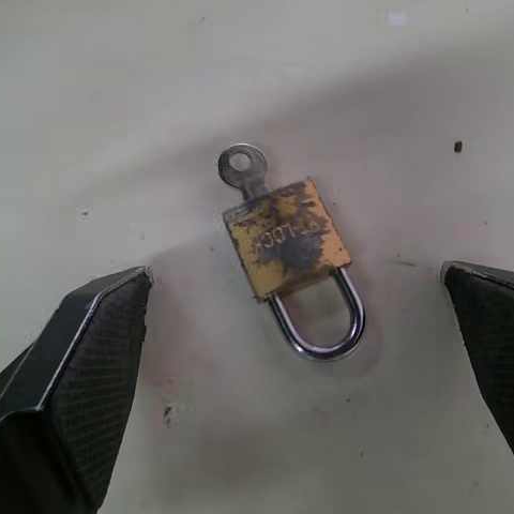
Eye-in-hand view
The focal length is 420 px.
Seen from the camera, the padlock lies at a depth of 100 millimeters.
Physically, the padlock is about 61 millimeters in length.
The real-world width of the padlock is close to 24 millimeters.
